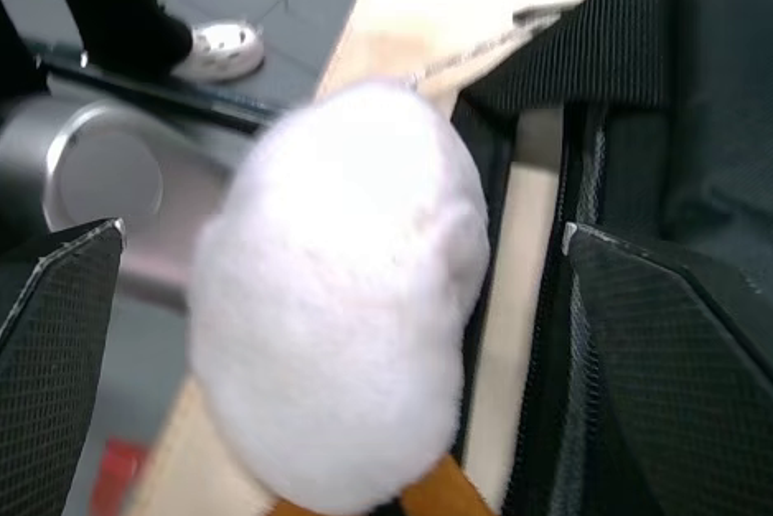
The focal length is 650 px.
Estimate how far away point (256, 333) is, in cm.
11.0
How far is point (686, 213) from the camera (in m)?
0.130
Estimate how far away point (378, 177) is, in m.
0.114
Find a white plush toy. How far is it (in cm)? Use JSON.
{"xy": [340, 271], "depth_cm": 10.6}
